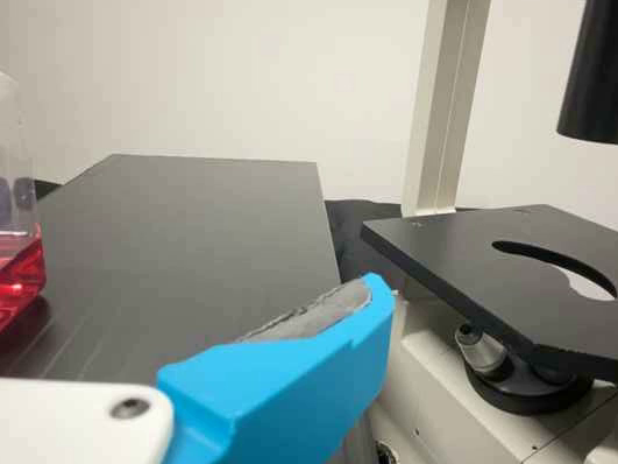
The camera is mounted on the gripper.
[request] quick check: the spot at pixel (545, 134) or the spot at pixel (612, 354) closer to cam?
[reply] The spot at pixel (612, 354)
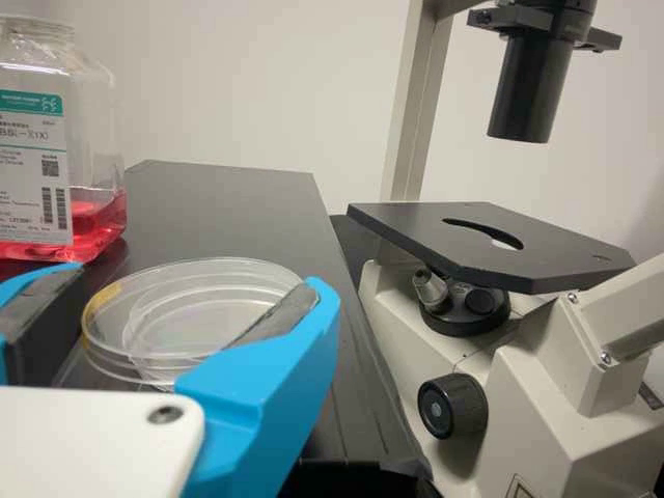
[request] quick check: the spot at pixel (200, 31) or the spot at pixel (636, 305) closer to cam?
[reply] The spot at pixel (636, 305)
